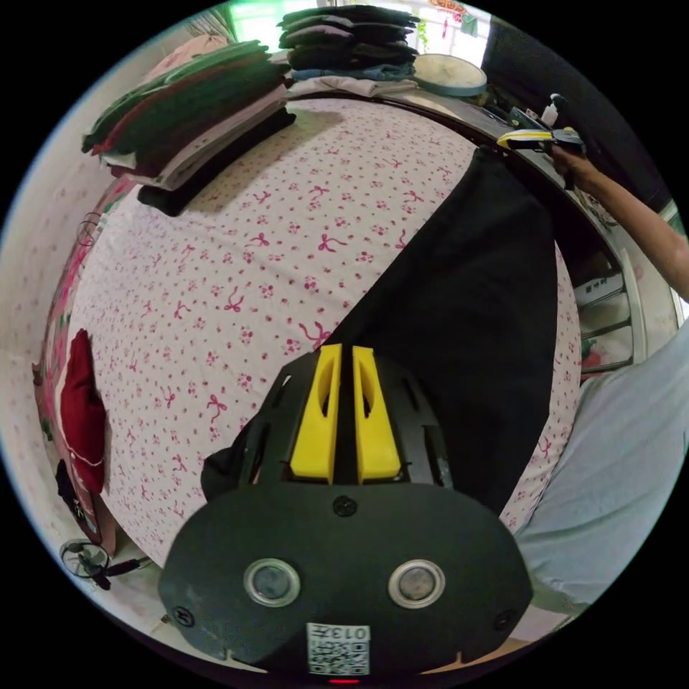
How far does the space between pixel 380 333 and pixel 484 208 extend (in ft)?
0.937

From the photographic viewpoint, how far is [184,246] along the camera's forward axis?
255 millimetres

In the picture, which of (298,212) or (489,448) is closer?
(489,448)

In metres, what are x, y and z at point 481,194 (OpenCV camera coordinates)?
(0.231, -0.274, 0.244)

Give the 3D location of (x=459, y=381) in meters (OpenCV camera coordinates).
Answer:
(0.121, 0.033, 0.201)

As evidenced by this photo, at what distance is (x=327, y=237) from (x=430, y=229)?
137 mm

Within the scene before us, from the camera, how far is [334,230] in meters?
0.248

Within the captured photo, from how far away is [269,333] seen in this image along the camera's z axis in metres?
0.229

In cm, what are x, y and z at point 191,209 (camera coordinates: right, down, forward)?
(-31.4, -28.1, 26.9)

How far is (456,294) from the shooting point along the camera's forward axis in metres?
0.213

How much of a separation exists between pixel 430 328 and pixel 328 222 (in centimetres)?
19.8

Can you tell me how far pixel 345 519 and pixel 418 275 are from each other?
0.232 meters

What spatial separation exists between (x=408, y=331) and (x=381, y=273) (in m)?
0.083

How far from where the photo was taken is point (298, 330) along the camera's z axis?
22.9 cm

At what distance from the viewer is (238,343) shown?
229mm

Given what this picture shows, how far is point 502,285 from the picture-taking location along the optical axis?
21.9cm

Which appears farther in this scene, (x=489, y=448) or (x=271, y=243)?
(x=271, y=243)

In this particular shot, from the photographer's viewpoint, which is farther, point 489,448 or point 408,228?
point 408,228

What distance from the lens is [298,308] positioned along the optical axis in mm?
233

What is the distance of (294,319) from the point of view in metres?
0.231

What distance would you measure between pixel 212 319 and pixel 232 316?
0.114 ft
